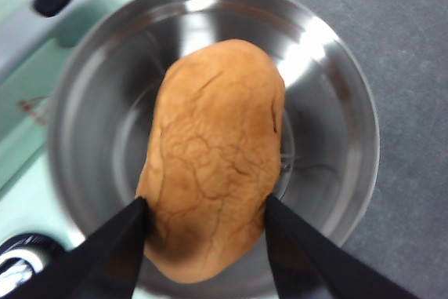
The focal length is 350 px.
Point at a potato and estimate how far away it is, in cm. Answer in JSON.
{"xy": [210, 172], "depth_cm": 10.9}
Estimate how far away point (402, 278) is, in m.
0.29
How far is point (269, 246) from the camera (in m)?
0.11
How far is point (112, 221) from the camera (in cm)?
10.1
